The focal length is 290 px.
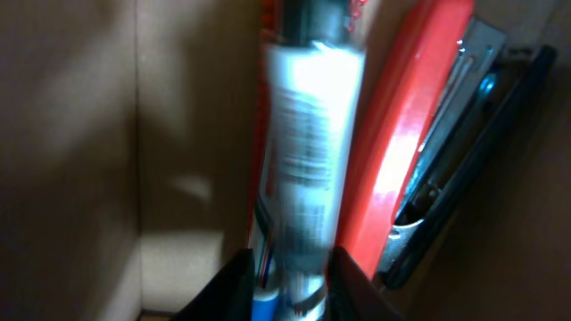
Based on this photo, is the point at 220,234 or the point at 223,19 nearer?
the point at 223,19

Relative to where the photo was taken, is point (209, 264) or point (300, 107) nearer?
point (300, 107)

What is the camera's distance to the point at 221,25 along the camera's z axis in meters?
0.089

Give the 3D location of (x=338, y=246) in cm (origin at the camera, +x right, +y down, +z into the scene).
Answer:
(1.7, 2.8, 9.5)

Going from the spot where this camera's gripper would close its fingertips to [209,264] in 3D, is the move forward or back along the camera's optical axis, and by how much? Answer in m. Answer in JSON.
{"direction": "forward", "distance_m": 0.030}

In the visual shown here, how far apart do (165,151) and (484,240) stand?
12.2cm

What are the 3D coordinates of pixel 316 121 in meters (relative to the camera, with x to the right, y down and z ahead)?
(0.007, -0.009, 0.068)

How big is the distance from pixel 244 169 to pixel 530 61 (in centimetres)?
9.6

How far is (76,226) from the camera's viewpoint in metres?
0.083

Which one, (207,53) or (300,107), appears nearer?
(300,107)

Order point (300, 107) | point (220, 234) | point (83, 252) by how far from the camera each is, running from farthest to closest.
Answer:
1. point (220, 234)
2. point (83, 252)
3. point (300, 107)

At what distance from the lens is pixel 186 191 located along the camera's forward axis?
0.363ft

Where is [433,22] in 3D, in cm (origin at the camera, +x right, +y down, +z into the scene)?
(3.9, -3.7, 7.7)

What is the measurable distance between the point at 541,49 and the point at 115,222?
14.5 cm

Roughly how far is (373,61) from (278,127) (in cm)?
4.4

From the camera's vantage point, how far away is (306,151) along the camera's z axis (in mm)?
71

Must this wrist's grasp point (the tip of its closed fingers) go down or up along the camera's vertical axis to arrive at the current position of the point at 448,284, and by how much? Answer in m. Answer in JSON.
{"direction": "down", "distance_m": 0.018}

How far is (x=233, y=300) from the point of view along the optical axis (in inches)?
2.63

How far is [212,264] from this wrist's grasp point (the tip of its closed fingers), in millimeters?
45

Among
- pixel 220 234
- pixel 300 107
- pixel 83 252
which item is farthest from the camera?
pixel 220 234

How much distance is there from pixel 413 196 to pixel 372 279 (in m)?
0.038

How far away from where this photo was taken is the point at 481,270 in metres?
0.106

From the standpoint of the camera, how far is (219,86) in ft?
0.315

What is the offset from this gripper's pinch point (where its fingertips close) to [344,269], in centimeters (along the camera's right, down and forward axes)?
(1.6, -0.5, -1.9)

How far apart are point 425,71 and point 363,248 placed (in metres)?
0.059

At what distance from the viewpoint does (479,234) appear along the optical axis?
0.358 feet

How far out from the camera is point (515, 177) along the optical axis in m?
0.098
